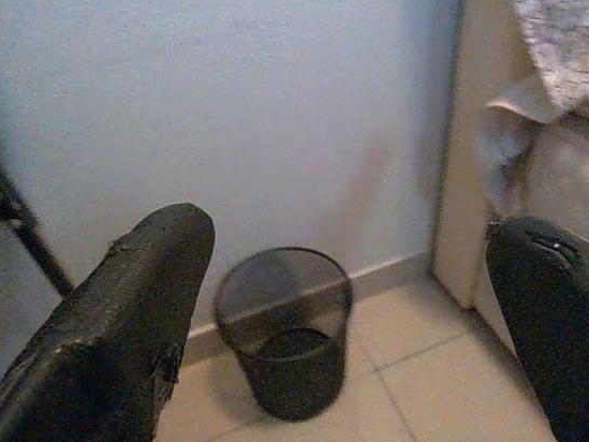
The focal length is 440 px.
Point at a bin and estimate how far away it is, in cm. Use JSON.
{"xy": [283, 328], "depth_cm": 95.2}
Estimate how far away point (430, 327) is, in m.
0.912
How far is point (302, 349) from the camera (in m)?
0.918
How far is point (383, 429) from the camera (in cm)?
80.8
